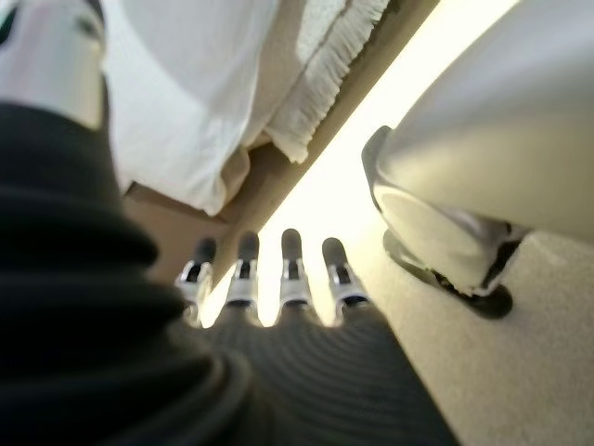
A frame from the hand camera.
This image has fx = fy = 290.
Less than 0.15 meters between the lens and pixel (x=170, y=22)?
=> no
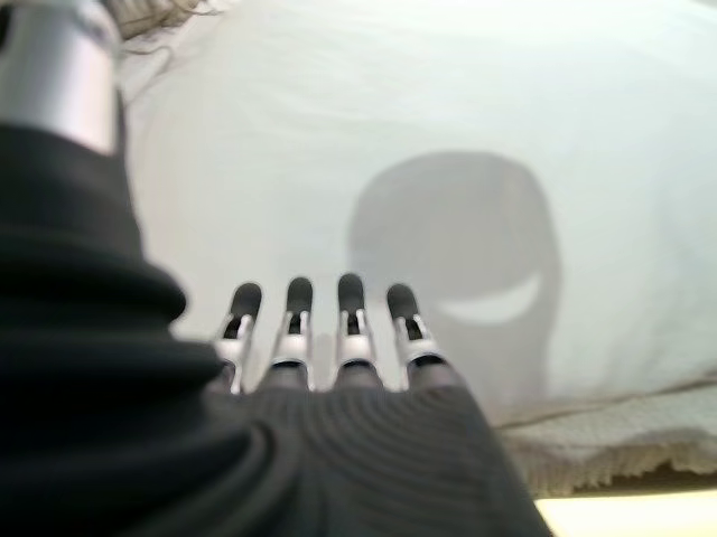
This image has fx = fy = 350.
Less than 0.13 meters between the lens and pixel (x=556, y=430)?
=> no
